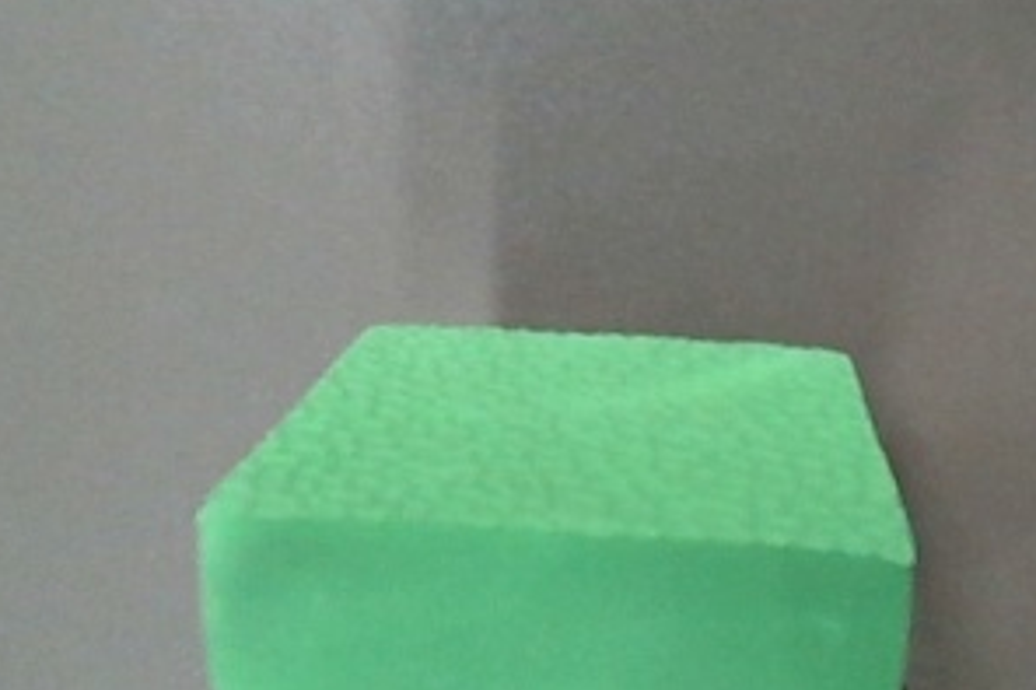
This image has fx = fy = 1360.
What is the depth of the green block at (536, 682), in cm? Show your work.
Real size: about 5.9 cm
Edges: (215, 682), (901, 682)
Apparent size = 901 - 215 = 686 px
Depth = focal length * real size / apparent size = 1360 * 5.9 / 686 = 11.7 cm
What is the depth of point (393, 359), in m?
0.157
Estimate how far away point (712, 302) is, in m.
0.217
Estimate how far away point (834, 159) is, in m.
0.214
